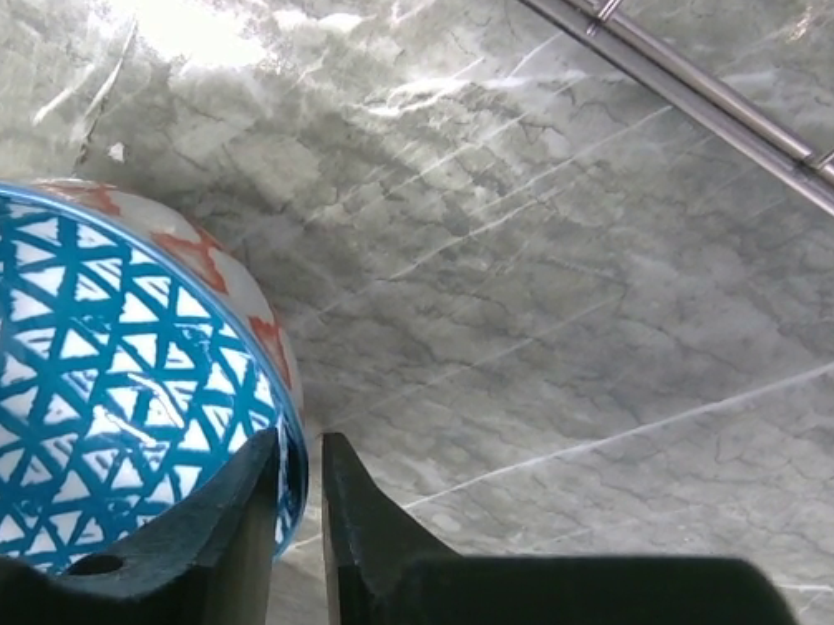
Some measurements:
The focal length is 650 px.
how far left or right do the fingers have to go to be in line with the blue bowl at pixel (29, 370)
3.0 inches left to line up with the blue bowl at pixel (29, 370).
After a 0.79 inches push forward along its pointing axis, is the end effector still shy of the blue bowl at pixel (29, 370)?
Yes.
